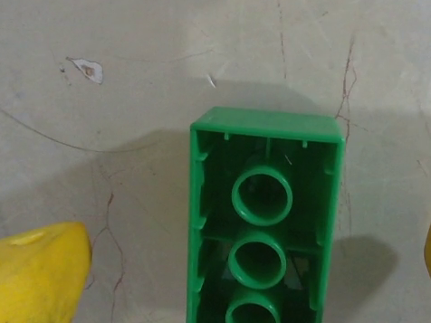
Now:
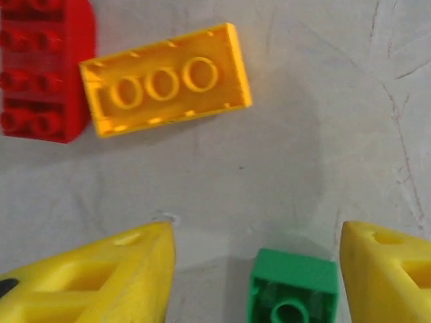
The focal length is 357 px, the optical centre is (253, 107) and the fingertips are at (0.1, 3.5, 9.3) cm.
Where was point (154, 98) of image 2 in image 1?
out of view
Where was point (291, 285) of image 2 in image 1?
[262, 137]
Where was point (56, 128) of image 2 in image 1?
out of view
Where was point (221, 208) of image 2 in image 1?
[164, 48]
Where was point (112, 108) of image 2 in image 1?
out of view
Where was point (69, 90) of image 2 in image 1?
out of view
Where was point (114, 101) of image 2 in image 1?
out of view
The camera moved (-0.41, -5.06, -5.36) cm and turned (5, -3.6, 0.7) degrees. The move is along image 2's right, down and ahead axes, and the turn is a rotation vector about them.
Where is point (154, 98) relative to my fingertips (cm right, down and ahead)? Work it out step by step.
Same point in image 1: out of view, so can't triangulate
Depth by eye: about 13.8 cm
Right of the camera = (x - centre x) * depth / focal length = (154 - 253) * 13.8 / 357 = -3.8 cm
Down from the camera = (y - centre y) * depth / focal length = (98 - 107) * 13.8 / 357 = -0.3 cm
Offset = (right, down, depth) - fingertips = (-3.8, -0.3, 13.8) - (0.1, 3.5, 9.3) = (-3.9, -3.8, 4.5) cm
If I closed now, would that point be between the fingertips? no
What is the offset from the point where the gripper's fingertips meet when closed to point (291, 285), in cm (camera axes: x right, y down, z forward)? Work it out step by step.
Same point in image 1: (262, 137)
Lens distortion: small
Without the rotation = (262, 137) rotated by (-5, 3.6, -0.7) degrees = (285, 169)
Parallax in y = 169 - 285 = -116 px
Pixels from centre = 169 - 107 = 62 px
Depth = (focal length * move down - pixels from centre * move ahead) / parallax = (357 * (-5.06) - 62 * (-5.36)) / (-116) = (-1806.42 - (-332.32)) / (-116) = -1474.1 / (-116) = 12.7 cm
Right of the camera = (x - centre x) * depth / focal length = (291 - 253) * 12.7 / 357 = 1.4 cm
Down from the camera = (y - centre y) * depth / focal length = (285 - 107) * 12.7 / 357 = 6.3 cm
Offset = (right, down, depth) - fingertips = (1.4, 6.3, 12.7) - (0.1, 3.5, 9.3) = (1.3, 2.8, 3.4) cm
If I closed now, would that point be between the fingertips? no
